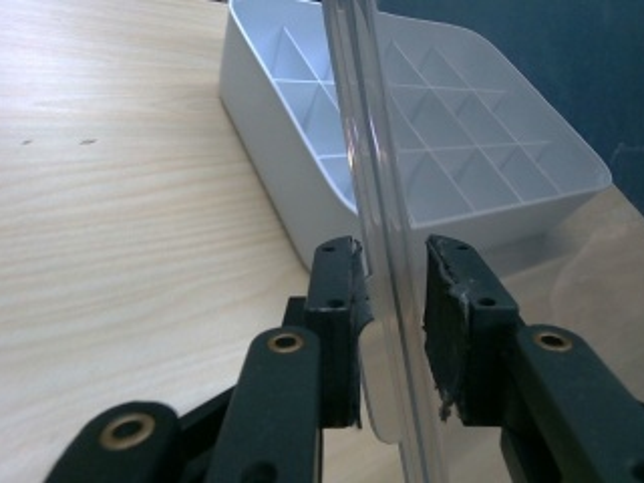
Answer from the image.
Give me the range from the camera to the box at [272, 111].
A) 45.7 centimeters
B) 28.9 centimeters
B)
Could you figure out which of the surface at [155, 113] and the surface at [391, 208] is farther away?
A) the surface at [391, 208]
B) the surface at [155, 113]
B)
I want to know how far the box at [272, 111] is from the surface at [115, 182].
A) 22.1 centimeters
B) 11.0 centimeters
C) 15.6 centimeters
B)
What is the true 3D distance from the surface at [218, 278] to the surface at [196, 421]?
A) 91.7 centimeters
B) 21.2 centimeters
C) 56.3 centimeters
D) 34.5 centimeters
B)
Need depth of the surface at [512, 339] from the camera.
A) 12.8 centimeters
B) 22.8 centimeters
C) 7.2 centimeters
C)
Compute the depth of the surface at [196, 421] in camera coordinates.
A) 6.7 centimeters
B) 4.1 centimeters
A)
